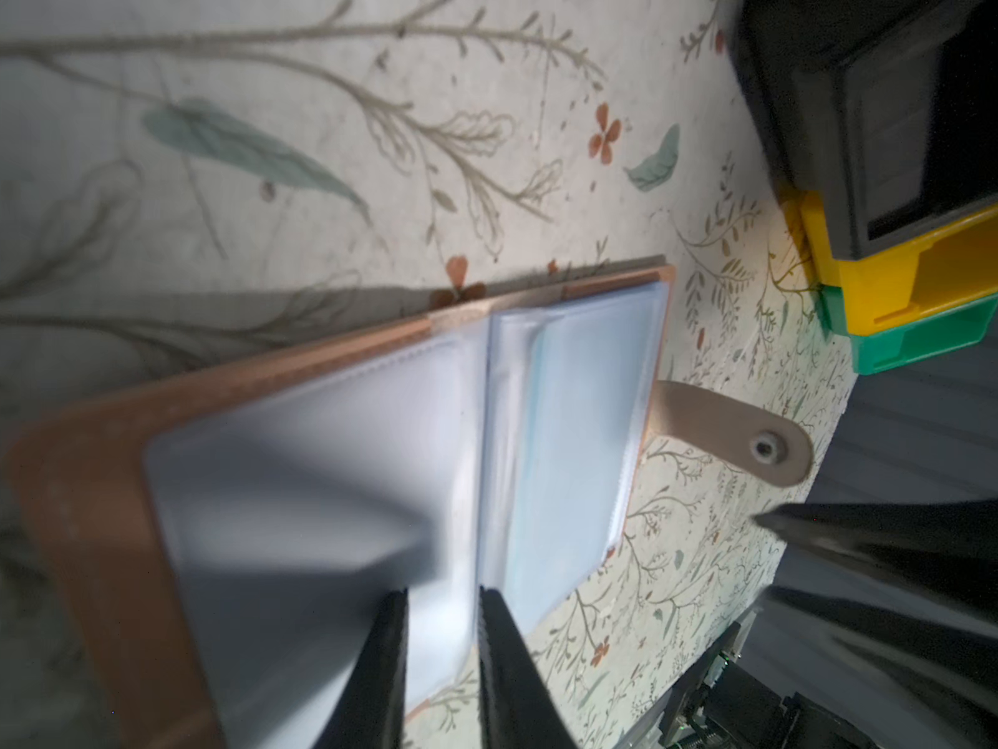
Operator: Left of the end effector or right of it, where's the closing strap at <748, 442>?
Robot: right
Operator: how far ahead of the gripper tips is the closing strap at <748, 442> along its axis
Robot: around 2.0 in
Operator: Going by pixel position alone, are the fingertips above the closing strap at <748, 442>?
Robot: no
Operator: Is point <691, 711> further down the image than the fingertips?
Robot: yes
